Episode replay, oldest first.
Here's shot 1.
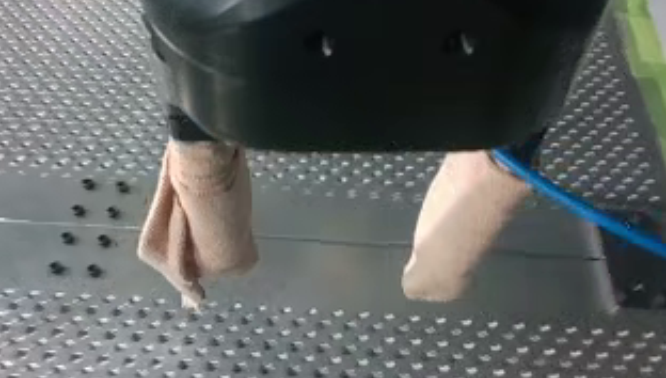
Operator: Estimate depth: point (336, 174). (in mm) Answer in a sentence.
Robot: The depth is 600 mm.
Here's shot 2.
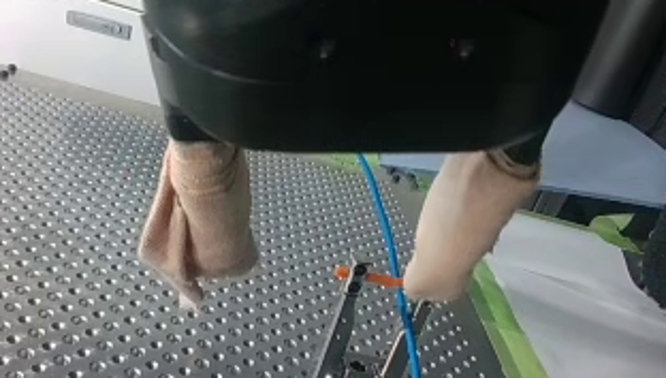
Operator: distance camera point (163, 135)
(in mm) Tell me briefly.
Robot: 746 mm, roughly.
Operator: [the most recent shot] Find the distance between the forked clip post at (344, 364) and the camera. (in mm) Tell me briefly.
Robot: Approximately 236 mm.
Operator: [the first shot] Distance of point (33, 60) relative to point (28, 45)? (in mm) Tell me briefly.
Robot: Close to 27 mm.
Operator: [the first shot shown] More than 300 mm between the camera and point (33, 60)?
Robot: yes
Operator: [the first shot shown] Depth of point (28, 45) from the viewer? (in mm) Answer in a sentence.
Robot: I'd estimate 698 mm.
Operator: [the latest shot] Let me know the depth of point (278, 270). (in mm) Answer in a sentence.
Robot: I'd estimate 542 mm.
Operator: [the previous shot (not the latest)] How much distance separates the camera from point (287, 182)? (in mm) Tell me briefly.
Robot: Roughly 590 mm.
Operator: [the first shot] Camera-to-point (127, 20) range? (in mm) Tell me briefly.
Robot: 737 mm or so.
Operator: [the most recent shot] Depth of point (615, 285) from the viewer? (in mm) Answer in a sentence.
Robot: It's about 795 mm away.
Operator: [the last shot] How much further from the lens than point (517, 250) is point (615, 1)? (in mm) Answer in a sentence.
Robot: I'd say 514 mm.
